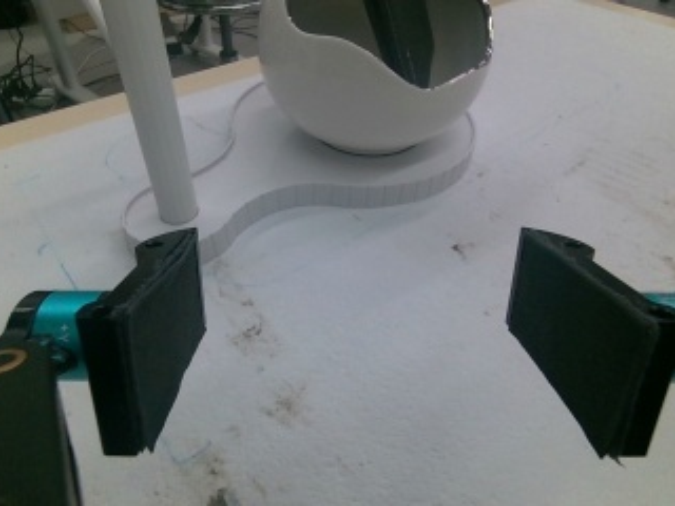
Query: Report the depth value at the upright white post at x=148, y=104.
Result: 19.0 centimetres
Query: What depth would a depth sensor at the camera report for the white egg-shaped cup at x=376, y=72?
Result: 21.9 centimetres
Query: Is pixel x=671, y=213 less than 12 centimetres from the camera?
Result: No
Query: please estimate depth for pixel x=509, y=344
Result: 20.6 centimetres
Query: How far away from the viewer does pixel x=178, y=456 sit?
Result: 16.2 centimetres
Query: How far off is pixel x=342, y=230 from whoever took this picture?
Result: 25.4 centimetres
